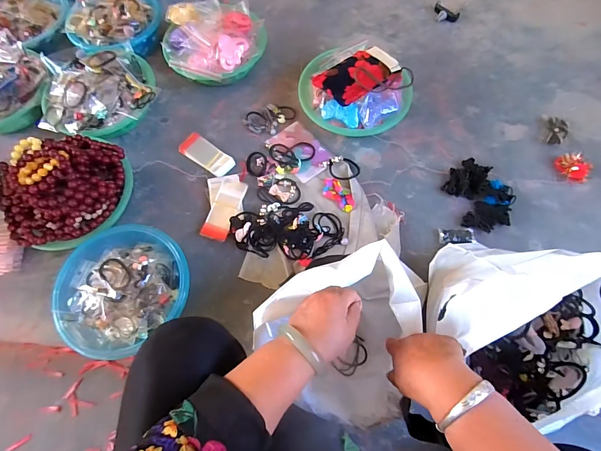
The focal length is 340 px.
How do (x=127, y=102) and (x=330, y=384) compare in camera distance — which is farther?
(x=127, y=102)

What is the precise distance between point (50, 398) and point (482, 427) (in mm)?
886

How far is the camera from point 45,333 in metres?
0.65

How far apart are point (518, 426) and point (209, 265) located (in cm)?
52.3

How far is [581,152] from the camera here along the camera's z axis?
0.72 m

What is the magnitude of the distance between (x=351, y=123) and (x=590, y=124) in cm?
56.8

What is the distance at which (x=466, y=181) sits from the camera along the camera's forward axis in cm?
69.0

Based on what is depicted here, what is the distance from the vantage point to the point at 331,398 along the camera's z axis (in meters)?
0.49

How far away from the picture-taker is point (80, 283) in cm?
58.9

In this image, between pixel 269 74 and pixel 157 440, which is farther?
pixel 269 74

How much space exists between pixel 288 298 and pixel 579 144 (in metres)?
0.74

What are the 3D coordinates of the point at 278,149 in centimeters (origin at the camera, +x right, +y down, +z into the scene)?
(-4.8, -16.8, 74.3)

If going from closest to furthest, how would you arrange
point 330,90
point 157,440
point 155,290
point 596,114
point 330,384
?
point 157,440, point 330,384, point 155,290, point 330,90, point 596,114

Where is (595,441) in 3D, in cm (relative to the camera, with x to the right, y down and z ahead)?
(61.8, 45.4, 70.8)

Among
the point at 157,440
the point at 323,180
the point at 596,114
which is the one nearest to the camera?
the point at 157,440

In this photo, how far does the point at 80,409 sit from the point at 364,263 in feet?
2.41

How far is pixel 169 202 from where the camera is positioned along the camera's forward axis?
0.71m

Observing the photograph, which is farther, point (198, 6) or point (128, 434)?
point (198, 6)

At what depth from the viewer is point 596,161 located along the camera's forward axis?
28.40 inches

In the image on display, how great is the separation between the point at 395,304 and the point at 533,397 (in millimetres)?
251

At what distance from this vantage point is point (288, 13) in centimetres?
93.1

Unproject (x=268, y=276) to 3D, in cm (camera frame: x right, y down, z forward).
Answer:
(-6.2, 9.8, 65.5)

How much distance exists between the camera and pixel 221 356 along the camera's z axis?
0.41 meters
